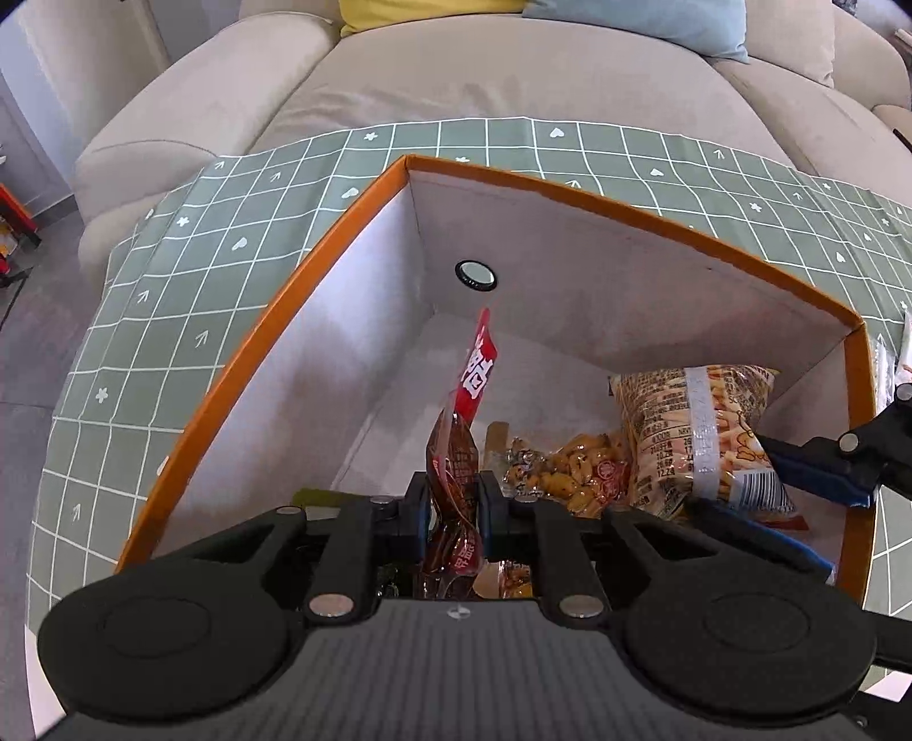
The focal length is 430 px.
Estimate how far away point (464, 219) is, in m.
0.184
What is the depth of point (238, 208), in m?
0.345
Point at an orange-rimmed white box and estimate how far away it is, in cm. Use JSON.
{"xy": [274, 320], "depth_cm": 13.1}
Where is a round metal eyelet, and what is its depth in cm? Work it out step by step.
Pixel: (476, 275)
Opposite edges: (455, 267), (497, 284)
Size in pixels = √((497 - 455)² + (284 - 267)²) = 45 px
Physical size ≈ 2.4 cm
Depth = focal length · physical size / size in pixels = 430 · 2.4 / 45 = 22.9 cm
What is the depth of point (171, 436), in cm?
23.7
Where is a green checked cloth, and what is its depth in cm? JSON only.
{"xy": [171, 320], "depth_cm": 28.5}
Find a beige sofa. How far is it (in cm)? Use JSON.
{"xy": [513, 80], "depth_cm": 41.5}
